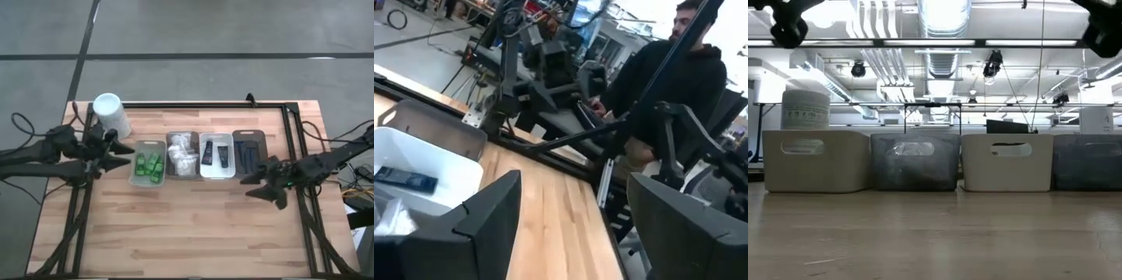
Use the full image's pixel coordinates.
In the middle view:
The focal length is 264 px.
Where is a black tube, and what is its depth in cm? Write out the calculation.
Position in the image: (404, 179)
Opposite edges: (377, 173), (435, 187)
Span in the image = √((435 − 377)² + (187 − 173)²) = 60 px
Real span ≈ 10.1 cm
Depth = focal length × real span ÷ span in the image = 264 × 10.1 ÷ 60 = 44.4 cm
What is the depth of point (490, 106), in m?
0.721
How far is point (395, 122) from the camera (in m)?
0.561
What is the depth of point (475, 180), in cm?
48.0
